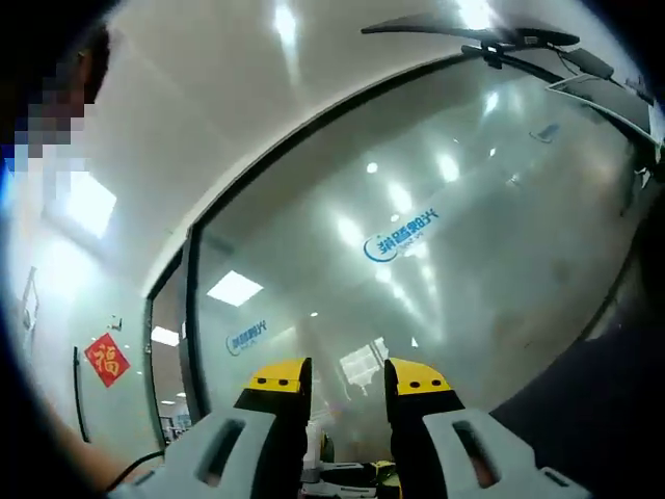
Q: In this image, which is closer: point 433,121 or point 187,211?
A: Point 433,121
Q: In this image, which is closer: point 485,392 or point 182,337?
A: Point 485,392
Q: In this image, which is closer: point 323,86 or point 504,220?
A: Point 504,220
Q: What distance separates point 403,94 from the camera? [cm]
A: 97.4 cm
